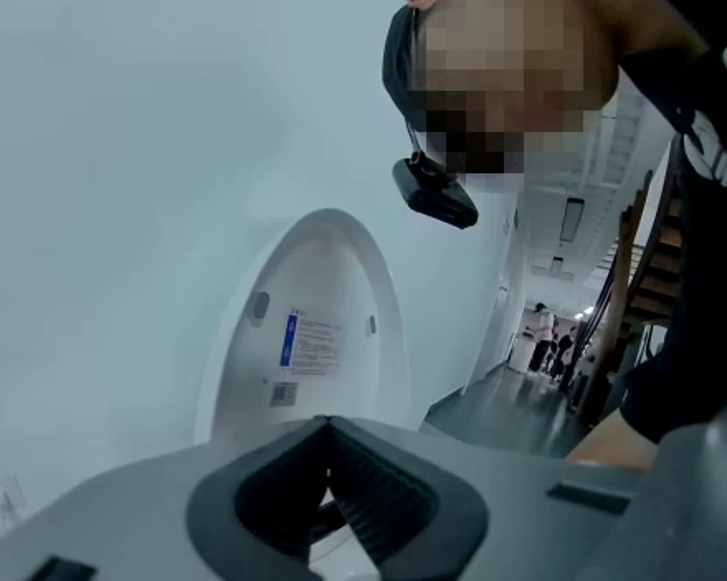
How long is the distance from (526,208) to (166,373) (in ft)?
12.05

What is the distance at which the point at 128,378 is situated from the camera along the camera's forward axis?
0.20 metres

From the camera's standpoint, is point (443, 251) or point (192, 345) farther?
point (443, 251)

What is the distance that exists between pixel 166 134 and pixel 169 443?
0.40 metres

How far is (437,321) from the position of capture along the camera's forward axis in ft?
3.41

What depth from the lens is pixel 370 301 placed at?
515 millimetres

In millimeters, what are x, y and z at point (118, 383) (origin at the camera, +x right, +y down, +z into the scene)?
(-277, 109, 195)

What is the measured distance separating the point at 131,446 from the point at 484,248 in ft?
5.58

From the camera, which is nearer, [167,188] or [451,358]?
[167,188]

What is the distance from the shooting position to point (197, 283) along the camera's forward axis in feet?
0.89

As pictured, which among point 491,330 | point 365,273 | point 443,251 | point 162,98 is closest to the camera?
point 162,98

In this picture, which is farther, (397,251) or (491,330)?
(491,330)

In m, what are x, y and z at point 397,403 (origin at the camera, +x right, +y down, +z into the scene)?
(0.077, 0.243, 0.515)

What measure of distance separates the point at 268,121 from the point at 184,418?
1.461ft

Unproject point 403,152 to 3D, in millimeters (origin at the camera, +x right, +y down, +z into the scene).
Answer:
(112, -356, 608)

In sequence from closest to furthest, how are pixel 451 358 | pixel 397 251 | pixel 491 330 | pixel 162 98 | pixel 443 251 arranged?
pixel 162 98, pixel 397 251, pixel 443 251, pixel 451 358, pixel 491 330

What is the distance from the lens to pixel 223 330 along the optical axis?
0.26 metres

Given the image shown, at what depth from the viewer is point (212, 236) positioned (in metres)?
0.28

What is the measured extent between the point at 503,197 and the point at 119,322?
2125mm

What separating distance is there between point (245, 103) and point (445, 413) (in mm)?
2037

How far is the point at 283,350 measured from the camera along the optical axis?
35.1 cm

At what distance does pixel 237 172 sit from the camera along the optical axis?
0.29 meters

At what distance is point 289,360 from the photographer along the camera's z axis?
362 millimetres
